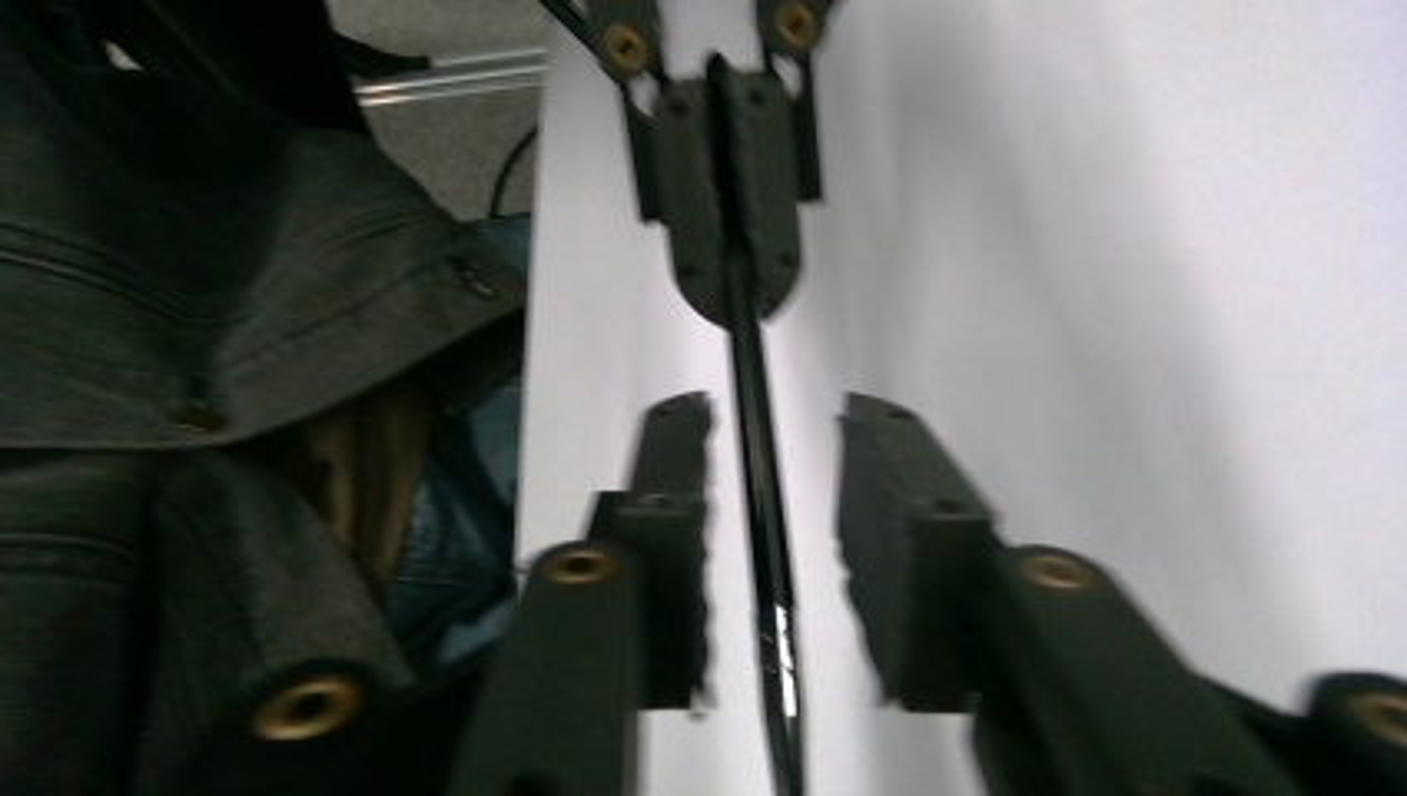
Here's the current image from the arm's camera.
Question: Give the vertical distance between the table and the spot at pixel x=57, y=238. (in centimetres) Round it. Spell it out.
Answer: three centimetres

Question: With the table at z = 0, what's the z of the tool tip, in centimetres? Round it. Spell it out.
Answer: eight centimetres

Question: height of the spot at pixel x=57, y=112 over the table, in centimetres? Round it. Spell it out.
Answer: four centimetres

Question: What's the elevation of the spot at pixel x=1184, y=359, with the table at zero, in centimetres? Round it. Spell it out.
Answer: zero centimetres

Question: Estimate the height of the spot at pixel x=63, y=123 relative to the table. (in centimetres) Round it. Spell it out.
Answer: three centimetres

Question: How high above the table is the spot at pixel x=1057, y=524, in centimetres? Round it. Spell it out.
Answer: zero centimetres

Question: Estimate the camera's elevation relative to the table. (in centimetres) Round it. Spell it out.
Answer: nineteen centimetres

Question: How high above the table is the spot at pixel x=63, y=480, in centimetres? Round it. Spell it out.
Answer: two centimetres

